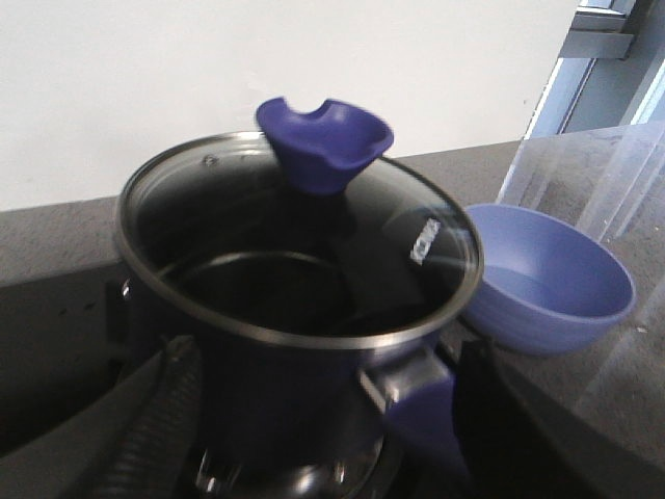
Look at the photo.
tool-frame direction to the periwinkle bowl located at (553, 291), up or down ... down
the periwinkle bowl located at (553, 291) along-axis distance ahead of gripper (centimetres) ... 31
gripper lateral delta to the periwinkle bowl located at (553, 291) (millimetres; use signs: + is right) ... +199
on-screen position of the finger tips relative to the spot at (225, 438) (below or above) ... above
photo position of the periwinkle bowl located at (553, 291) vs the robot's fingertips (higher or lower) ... higher
